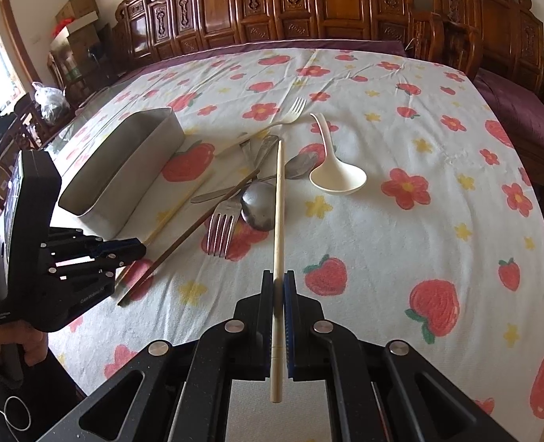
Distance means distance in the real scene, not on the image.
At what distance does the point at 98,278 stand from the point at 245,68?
0.534 meters

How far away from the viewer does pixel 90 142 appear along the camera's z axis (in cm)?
46.2

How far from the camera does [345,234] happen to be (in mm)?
209

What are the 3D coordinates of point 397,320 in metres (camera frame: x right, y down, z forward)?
(0.096, 0.077, 0.158)

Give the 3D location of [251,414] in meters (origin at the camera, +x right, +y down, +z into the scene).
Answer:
(-0.016, 0.141, 0.137)

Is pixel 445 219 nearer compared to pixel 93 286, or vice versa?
pixel 93 286

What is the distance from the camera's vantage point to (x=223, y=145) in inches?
12.42

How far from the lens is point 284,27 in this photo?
967 mm

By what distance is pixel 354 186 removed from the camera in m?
0.225

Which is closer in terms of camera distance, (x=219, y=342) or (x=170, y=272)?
(x=219, y=342)

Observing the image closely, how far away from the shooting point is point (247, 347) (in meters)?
0.075

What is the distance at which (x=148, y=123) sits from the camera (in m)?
0.354

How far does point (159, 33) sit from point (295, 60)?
1407mm

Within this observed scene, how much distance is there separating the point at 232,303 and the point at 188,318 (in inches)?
1.64

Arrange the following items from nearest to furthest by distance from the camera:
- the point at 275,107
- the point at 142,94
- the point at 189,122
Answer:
the point at 275,107, the point at 189,122, the point at 142,94

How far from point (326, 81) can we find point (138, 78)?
2.551 feet

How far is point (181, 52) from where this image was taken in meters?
1.232

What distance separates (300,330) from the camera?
80mm

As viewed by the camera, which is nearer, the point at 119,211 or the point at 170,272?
the point at 170,272

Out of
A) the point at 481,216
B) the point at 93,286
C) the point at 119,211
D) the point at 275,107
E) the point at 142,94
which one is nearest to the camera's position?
the point at 93,286

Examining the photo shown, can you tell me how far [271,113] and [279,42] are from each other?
0.932m

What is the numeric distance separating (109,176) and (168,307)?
0.269m

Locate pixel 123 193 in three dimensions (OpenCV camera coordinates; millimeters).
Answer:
(-180, -33, 255)
